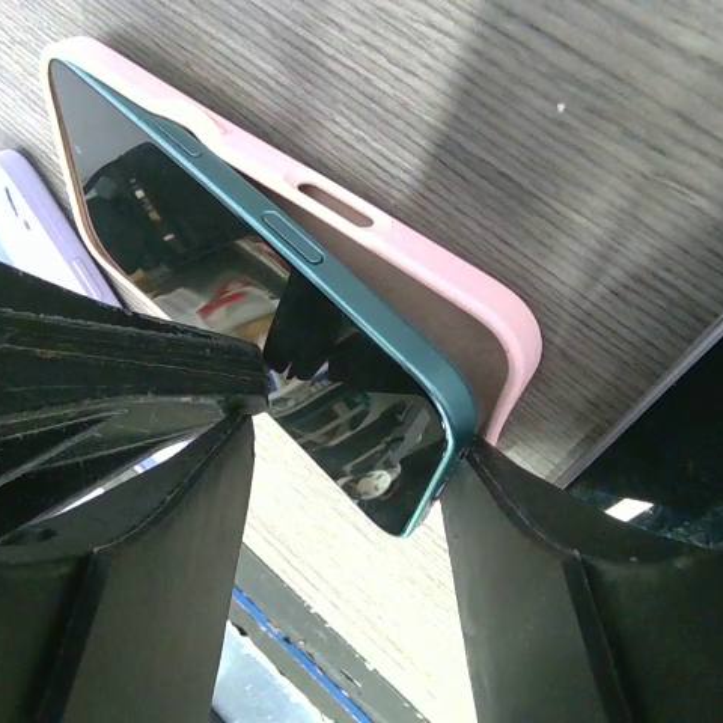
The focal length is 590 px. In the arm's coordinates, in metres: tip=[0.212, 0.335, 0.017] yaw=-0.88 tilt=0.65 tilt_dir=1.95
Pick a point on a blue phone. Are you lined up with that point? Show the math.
Blue phone: pixel (368, 395)
Where the gripper would land, going straight down: (343, 432)
Offset right in the picture ≈ 0.012 m
Offset up in the picture ≈ 0.025 m
Picture right, in the arm's axes = (cos(yaw), sin(yaw)) = (cos(-0.88), sin(-0.88)) = (0.637, -0.771)
Picture up, in the arm's axes = (-sin(yaw), cos(yaw)) = (0.771, 0.637)
Move = offset right × picture right + offset up × picture up = 0.012 × (0.637, -0.771) + 0.025 × (0.771, 0.637) = (0.027, 0.007) m
New position = tip + move = (0.212, 0.335) + (0.027, 0.007) = (0.239, 0.342) m
Length of the move = √(0.027² + 0.007²) = 0.028 m
Lined up (within 0.02 m)? 0.028 ≥ 0.02, so no
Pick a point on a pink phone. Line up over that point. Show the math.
Pink phone: pixel (481, 324)
Where the gripper would land, going straight down: (343, 432)
Offset right in the picture ≈ 0.029 m
Offset up in the picture ≈ 0.045 m
Picture right, in the arm's axes = (cos(yaw), sin(yaw)) = (cos(-0.88), sin(-0.88)) = (0.637, -0.771)
Picture up, in the arm's axes = (-sin(yaw), cos(yaw)) = (0.771, 0.637)
Move = offset right × picture right + offset up × picture up = 0.029 × (0.637, -0.771) + 0.045 × (0.771, 0.637) = (0.053, 0.006) m
New position = tip + move = (0.212, 0.335) + (0.053, 0.006) = (0.265, 0.341) m
Length of the move = √(0.053² + 0.006²) = 0.053 m
Lined up already (within 0.02 m)? 0.053 ≥ 0.02, so no
